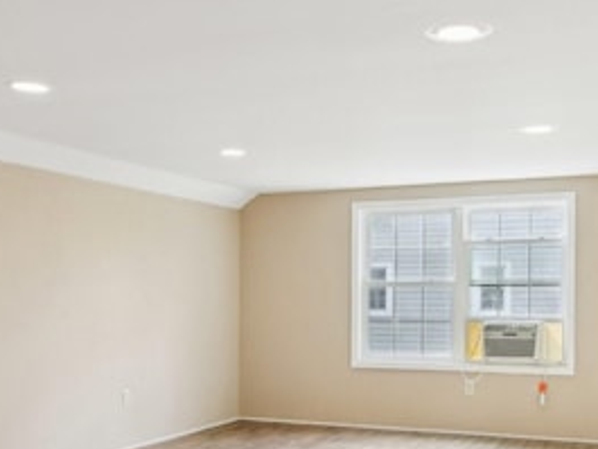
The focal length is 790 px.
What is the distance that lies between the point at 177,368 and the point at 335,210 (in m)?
2.05

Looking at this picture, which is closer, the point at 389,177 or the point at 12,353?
the point at 12,353

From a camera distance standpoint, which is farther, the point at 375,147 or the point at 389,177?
the point at 389,177

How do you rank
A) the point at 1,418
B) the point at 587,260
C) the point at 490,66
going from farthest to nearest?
1. the point at 587,260
2. the point at 1,418
3. the point at 490,66

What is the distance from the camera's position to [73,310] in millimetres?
5854

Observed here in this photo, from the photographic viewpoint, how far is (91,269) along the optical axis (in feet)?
19.8

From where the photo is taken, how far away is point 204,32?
3058mm

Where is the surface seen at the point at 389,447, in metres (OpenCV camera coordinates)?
(0.74, 1.81, 6.29)

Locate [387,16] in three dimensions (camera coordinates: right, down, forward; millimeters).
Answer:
(316, -727, 2845)

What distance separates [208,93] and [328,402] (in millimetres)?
4187

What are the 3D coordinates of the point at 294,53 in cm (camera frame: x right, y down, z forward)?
(-1, -69, 328)

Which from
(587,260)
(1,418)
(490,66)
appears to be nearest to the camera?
(490,66)

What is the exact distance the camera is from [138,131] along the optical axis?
495 centimetres

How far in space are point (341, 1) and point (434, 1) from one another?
309 millimetres

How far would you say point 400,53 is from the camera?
325 cm

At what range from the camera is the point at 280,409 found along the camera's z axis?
759cm

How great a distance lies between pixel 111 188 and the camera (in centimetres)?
628

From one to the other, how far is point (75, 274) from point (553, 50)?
3.94 m

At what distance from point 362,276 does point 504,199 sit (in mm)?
1498

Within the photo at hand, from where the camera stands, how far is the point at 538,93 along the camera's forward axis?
385 centimetres

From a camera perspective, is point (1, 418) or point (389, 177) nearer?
point (1, 418)

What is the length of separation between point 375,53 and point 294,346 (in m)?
4.69

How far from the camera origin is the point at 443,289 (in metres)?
7.16
